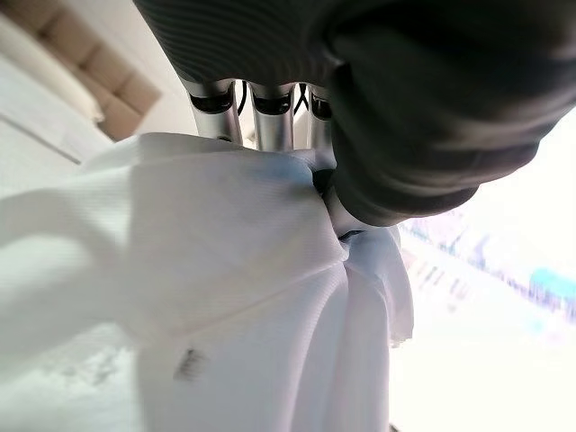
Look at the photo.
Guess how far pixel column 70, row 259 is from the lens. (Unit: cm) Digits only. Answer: 6.6
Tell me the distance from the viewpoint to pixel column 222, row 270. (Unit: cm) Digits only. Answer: 6.7
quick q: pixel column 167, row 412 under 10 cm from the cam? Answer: yes
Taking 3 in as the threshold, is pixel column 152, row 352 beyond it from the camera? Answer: no
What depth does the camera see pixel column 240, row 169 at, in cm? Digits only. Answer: 7.6
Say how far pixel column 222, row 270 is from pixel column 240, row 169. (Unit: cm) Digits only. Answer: 2.8
